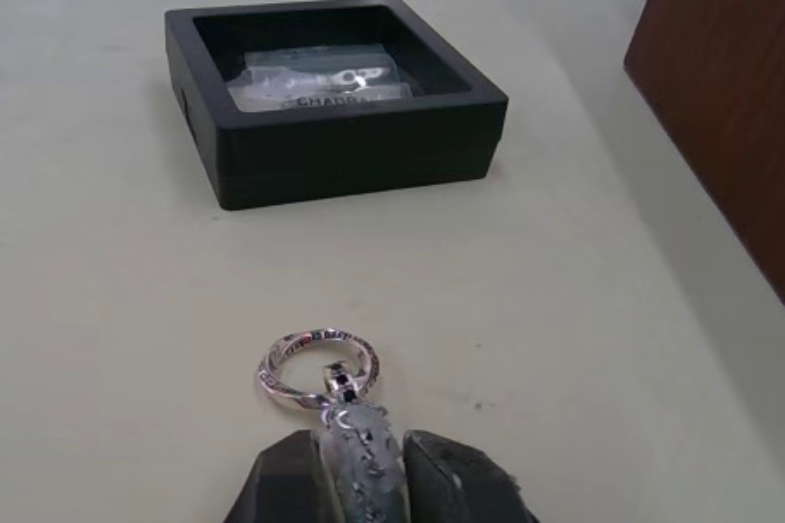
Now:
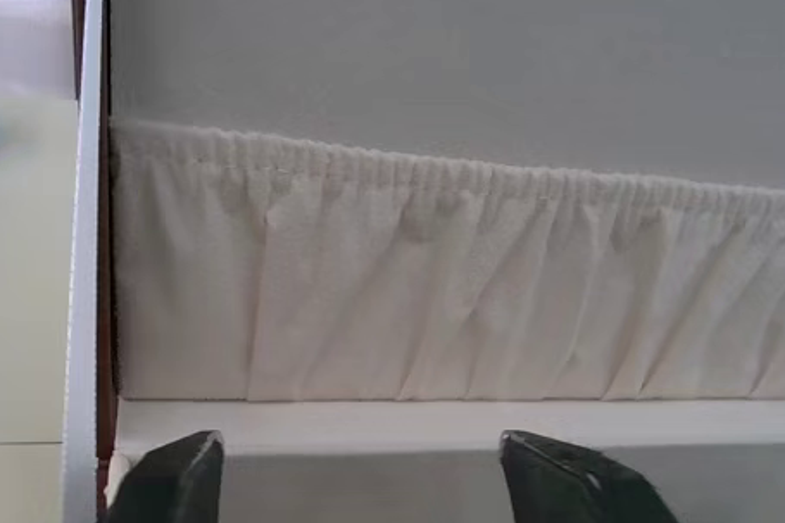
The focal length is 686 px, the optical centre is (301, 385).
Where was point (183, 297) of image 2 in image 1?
out of view
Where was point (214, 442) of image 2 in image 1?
on the gripper
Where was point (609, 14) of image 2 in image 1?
out of view
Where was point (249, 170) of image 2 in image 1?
out of view
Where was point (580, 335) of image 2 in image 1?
out of view
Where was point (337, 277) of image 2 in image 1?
out of view
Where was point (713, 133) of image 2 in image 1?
out of view
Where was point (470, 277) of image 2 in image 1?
out of view
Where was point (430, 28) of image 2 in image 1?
out of view
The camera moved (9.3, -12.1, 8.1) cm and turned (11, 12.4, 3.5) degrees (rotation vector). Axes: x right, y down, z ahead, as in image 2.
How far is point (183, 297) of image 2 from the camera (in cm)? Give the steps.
Match in image 1: out of view, so can't triangulate
Depth ≈ 15.1 cm
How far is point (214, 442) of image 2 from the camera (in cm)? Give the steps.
Match in image 1: it moves with the camera, so can't triangulate
Depth ≈ 9.5 cm
